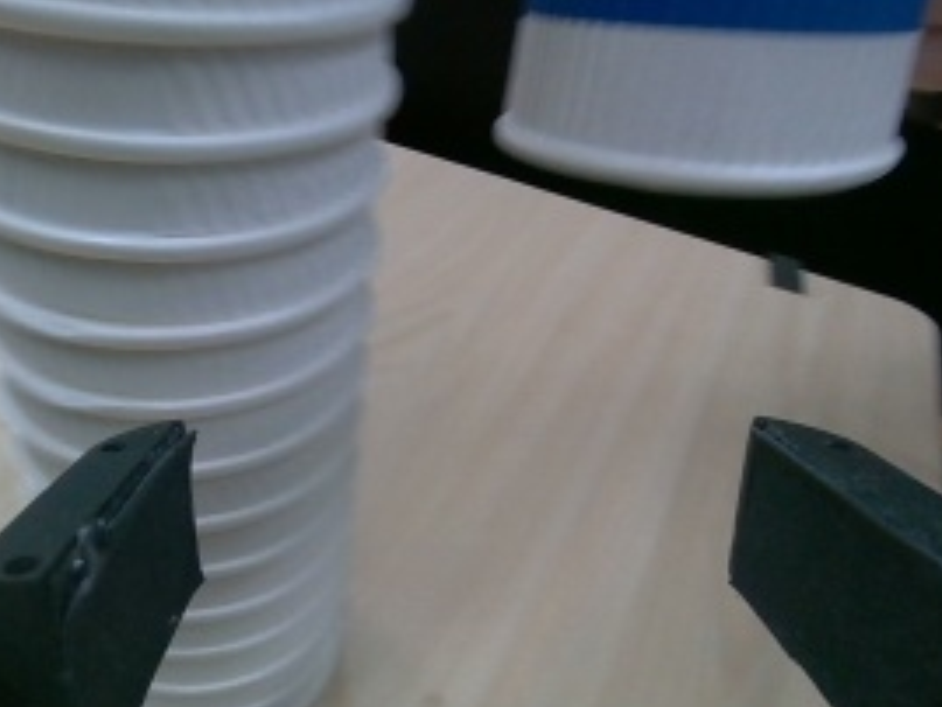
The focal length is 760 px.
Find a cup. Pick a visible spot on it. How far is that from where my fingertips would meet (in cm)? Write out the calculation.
Where the fingertips would meet: at (457, 467), depth ≈ 11.4 cm
Cup: at (698, 92), depth ≈ 12.3 cm
Forward = object depth - fingertip depth = 12.3 - 11.4 = 0.9 cm
Right of the fingertips ≈ 4.0 cm
Down from the fingertips ≈ -6.0 cm
Straight-line distance = √(forward² + right² + down²) = √(0.9² + 4.0² + (-6.0)²) = 7.3 cm
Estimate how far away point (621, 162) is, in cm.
13.1
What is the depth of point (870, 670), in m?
0.07
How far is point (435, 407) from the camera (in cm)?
33.4
